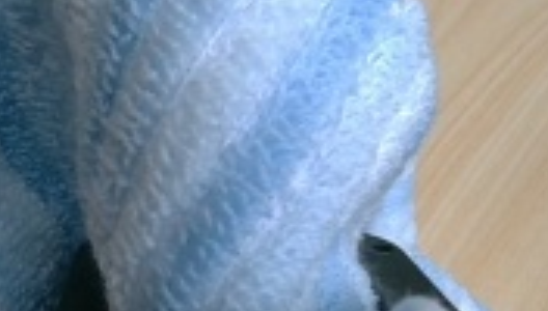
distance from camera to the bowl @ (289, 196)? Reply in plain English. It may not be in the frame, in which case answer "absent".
absent

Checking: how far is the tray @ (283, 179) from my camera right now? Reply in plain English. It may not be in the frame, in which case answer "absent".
absent

